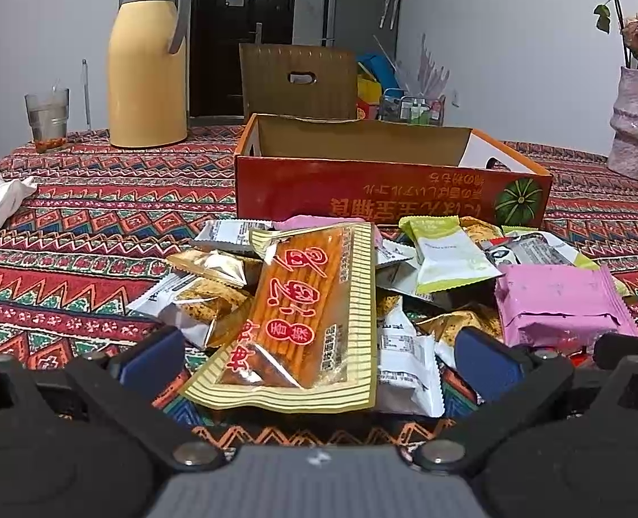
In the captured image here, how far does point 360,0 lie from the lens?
2.700 m

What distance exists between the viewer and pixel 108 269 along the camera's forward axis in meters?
0.310

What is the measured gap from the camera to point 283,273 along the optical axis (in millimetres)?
256

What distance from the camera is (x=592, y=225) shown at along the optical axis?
0.460 metres

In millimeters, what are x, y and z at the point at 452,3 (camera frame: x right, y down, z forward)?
(713, -1347, 1873)

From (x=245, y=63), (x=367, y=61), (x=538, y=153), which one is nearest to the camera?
(x=538, y=153)

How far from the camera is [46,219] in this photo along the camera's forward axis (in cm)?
37.8

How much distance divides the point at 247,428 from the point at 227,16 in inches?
194.20

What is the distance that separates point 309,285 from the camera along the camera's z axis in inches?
9.85

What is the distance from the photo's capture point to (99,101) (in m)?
2.440

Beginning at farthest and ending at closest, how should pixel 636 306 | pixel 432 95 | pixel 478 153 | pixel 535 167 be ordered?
pixel 432 95 → pixel 478 153 → pixel 535 167 → pixel 636 306

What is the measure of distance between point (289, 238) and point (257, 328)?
89 millimetres

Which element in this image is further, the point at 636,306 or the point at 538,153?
the point at 538,153

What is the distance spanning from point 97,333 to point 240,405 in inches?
4.80

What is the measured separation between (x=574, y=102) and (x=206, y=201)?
118.7 cm

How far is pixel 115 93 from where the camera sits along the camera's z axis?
597 millimetres

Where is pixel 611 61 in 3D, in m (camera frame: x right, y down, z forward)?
(0.820, -0.532, 0.876)

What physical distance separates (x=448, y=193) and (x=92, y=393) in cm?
36.5

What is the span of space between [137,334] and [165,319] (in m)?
0.029

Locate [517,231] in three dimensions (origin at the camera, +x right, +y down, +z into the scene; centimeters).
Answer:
(18.8, -2.3, 37.1)

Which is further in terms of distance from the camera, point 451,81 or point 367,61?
point 367,61

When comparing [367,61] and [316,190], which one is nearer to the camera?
[316,190]

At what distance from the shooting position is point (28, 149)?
2.048 ft
